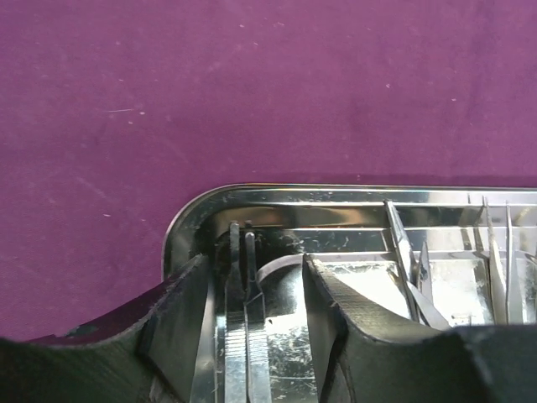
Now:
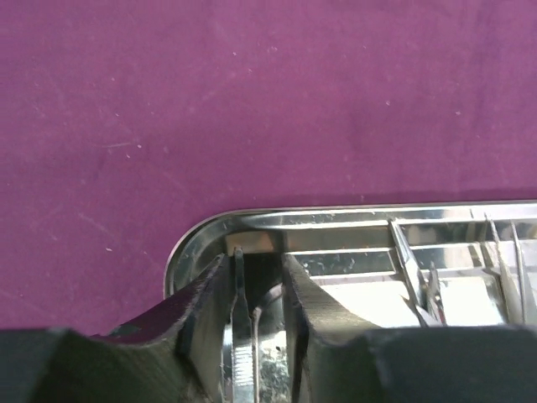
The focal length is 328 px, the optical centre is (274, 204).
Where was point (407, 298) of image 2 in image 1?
[397, 277]
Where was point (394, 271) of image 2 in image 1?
[386, 251]
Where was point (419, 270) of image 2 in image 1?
[412, 251]
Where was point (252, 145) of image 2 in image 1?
[254, 119]
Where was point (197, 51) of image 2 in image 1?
[204, 21]
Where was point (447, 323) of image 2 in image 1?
[433, 302]
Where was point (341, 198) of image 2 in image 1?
[339, 176]
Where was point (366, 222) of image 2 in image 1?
[362, 201]
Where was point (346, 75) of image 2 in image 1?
[350, 55]
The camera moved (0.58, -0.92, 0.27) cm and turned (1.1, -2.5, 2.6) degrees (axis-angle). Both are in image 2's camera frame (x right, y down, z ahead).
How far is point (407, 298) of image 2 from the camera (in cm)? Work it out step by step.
Same point in image 1: (397, 277)
Lens distortion: small
Without the rotation = (397, 277) rotated by (-1.1, 2.5, -2.6) degrees = (418, 279)
Shift in y = 279 - 298 = -19 px
Pixels from centre = 279 - 204 = 75 px
Depth = (focal length * move down - pixels from centre * move ahead) / shift = (328 * (-0.92) - 75 * 0.27) / (-19) = (-301.76 - 20.25) / (-19) = -322.01 / (-19) = 16.9 cm
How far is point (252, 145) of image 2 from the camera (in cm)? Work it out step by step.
Same point in image 1: (254, 119)
Lens distortion: small
Without the rotation = (254, 119) rotated by (-1.1, 2.5, -2.6) degrees = (265, 127)
Shift in y = 127 - 145 = -18 px
Pixels from centre = 127 - 204 = -77 px
Depth = (focal length * move down - pixels from centre * move ahead) / shift = (328 * (-0.92) - (-77) * 0.27) / (-18) = (-301.76 - (-20.79)) / (-18) = -280.97 / (-18) = 15.6 cm
